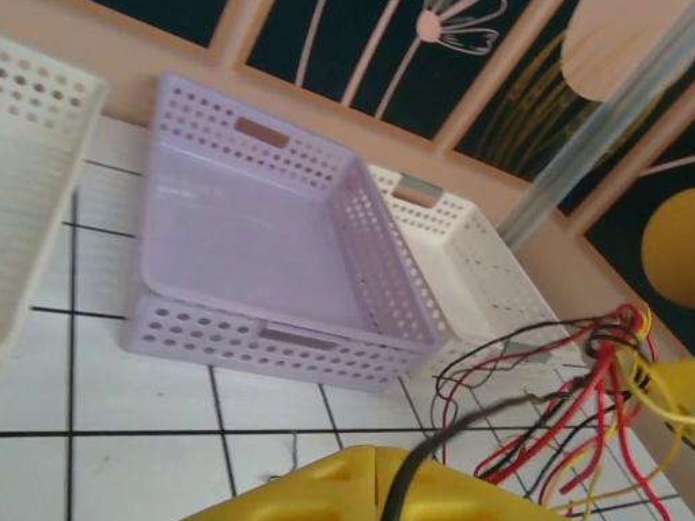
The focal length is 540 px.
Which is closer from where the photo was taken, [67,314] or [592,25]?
[67,314]

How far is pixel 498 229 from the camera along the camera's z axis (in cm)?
100.2

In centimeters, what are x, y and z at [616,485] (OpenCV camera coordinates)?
(31.0, 25.8, 59.5)

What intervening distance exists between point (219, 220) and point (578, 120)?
62.8 centimetres

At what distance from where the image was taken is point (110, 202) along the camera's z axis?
1.666 feet

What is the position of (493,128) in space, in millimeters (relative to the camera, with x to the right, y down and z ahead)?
(226, -204, 828)

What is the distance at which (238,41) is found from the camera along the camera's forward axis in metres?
0.610

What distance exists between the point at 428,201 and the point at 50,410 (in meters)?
0.546

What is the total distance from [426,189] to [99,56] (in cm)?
42.2

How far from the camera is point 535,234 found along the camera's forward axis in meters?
0.974

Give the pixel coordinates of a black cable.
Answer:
[401,493]

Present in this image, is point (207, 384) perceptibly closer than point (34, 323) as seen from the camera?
No

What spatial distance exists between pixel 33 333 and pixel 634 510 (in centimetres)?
61.9

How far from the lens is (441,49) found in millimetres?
701

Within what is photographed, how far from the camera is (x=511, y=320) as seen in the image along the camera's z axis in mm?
694

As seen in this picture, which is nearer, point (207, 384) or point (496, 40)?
point (207, 384)

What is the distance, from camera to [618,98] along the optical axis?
0.856m

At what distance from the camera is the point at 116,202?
1.677ft
